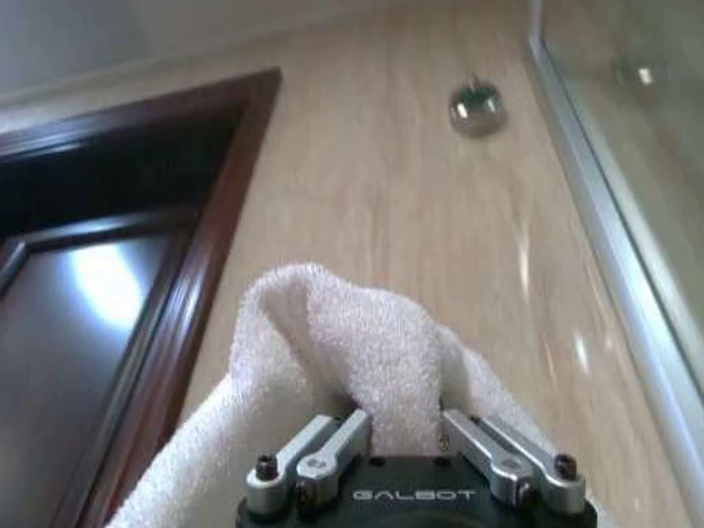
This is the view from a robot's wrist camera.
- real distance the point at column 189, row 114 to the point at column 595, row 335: 36.8 in.
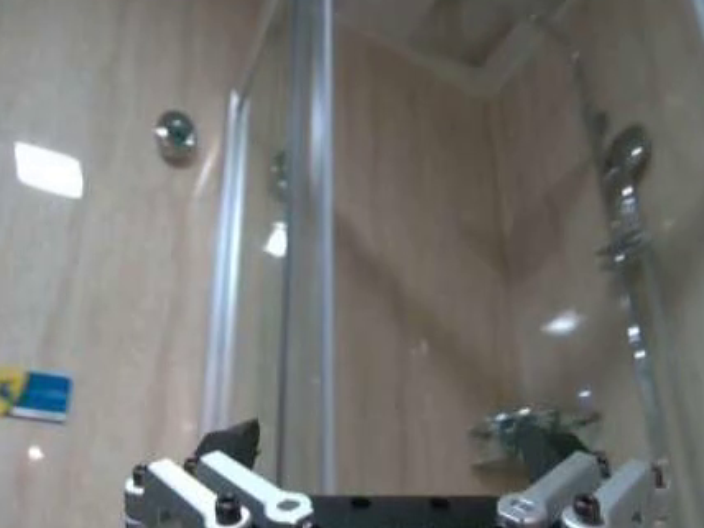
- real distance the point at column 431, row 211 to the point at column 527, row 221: 11.3 in.
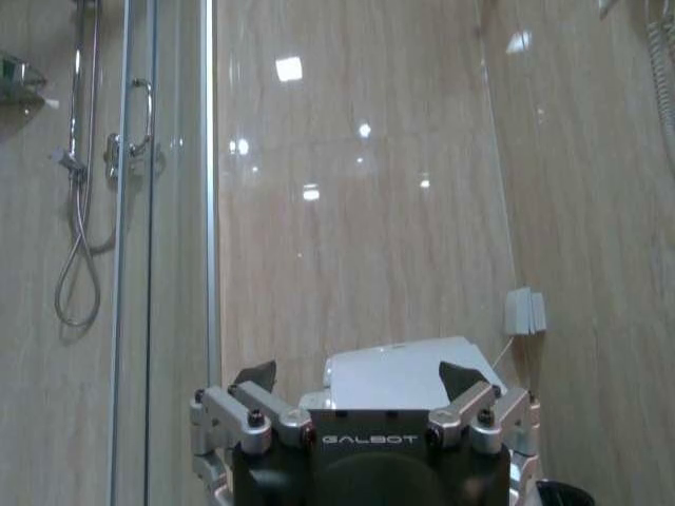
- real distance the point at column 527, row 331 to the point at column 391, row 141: 28.3 in.
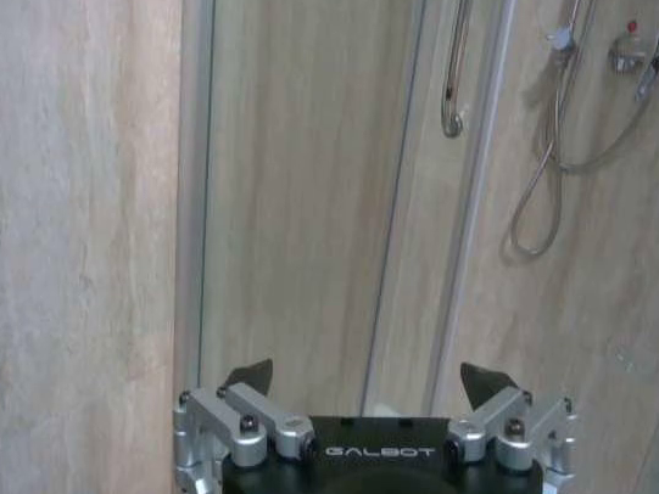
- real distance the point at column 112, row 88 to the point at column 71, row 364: 13.4 in.
